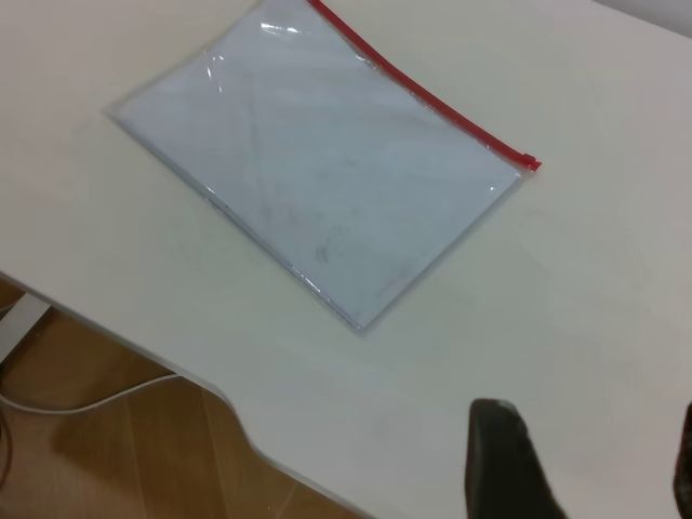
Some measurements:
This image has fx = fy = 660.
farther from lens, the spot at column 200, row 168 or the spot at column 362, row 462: The spot at column 200, row 168
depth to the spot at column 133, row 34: 64.6 centimetres
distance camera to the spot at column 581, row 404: 49.0 centimetres
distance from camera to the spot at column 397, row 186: 57.6 centimetres
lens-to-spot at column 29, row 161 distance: 56.6 centimetres
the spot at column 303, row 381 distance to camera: 48.5 centimetres
